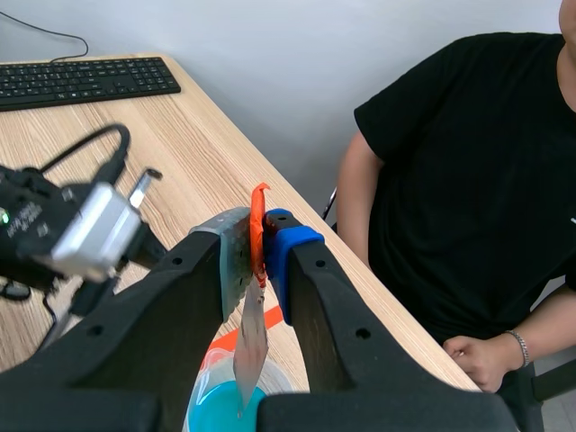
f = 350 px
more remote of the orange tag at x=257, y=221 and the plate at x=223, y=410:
the plate
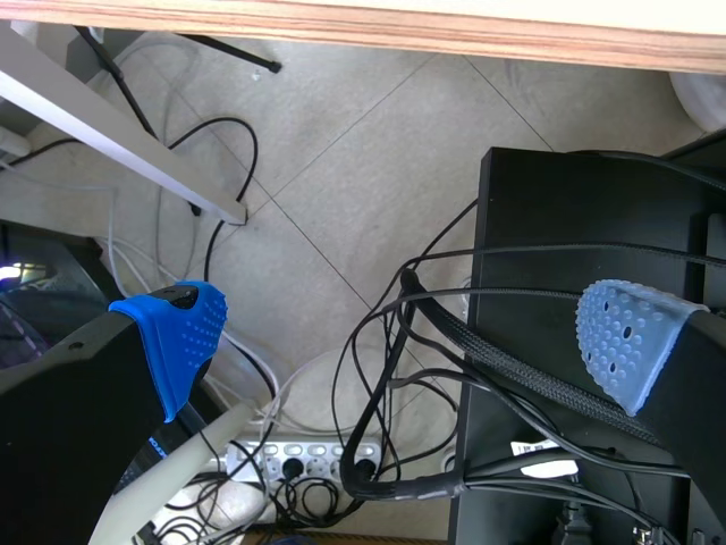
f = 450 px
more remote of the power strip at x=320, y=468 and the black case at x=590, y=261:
the power strip
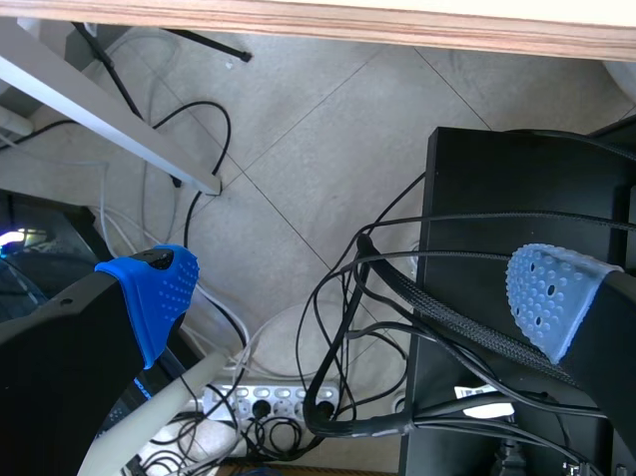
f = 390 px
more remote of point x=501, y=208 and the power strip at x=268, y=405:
the power strip at x=268, y=405
